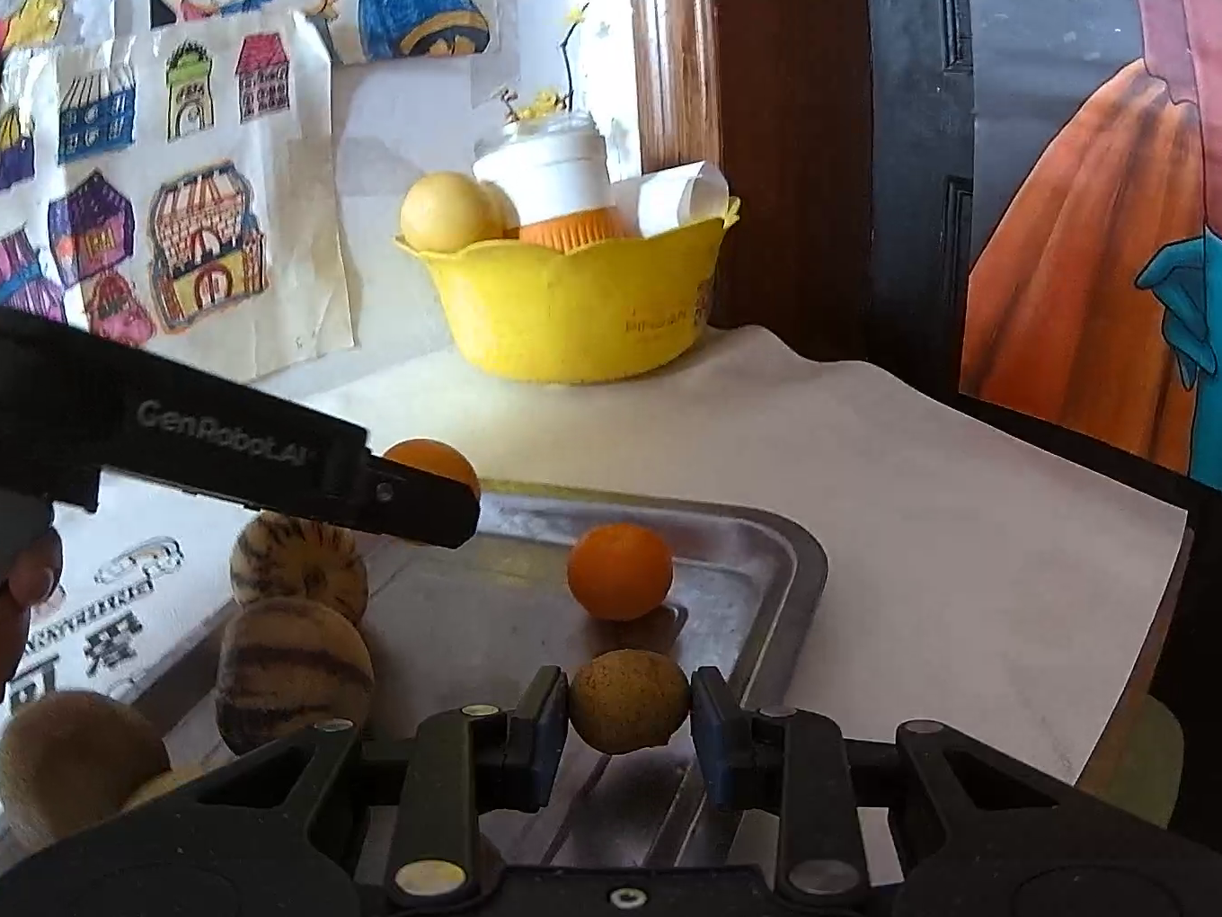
Taking the tan striped fruit at pixel (294, 667) as the fixed target, in which direction, right or left, must the brownish-yellow fruit at pixel (633, 696) travel within the frame? Left
With respect to the camera, is the yellow bowl at pixel (608, 310) moved farther or closer when it's brought to the brownish-yellow fruit at pixel (633, 696)? Closer
Compared with the yellow bowl at pixel (608, 310), is the tan striped fruit at pixel (294, 667) closer to the camera or farther from it? Closer
The yellow bowl at pixel (608, 310) is fixed in place. Closer to the camera or farther from it: which way does the small orange fruit at pixel (618, 570) have to go to reach it? Farther
